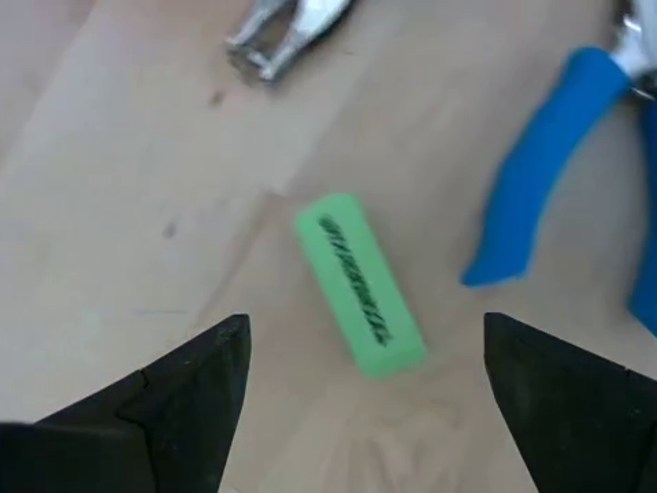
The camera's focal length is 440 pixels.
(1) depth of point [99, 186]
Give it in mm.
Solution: 164 mm from the camera.
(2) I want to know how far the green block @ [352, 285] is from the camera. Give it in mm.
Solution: That's 142 mm.
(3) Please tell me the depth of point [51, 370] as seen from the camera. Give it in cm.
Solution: Depth: 16.7 cm.
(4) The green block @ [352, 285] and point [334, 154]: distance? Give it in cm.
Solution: 4.7 cm
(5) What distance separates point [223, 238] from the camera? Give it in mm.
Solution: I'd estimate 160 mm.
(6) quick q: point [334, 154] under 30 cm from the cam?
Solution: yep
